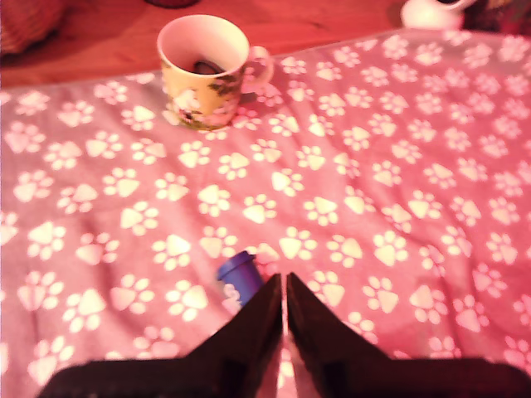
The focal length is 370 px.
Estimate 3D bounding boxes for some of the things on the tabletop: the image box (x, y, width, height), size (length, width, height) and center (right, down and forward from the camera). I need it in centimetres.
floral mug: [157, 15, 117, 115], [10.0, 8.2, 7.7], [-5.1, -11.7, 37.6] cm

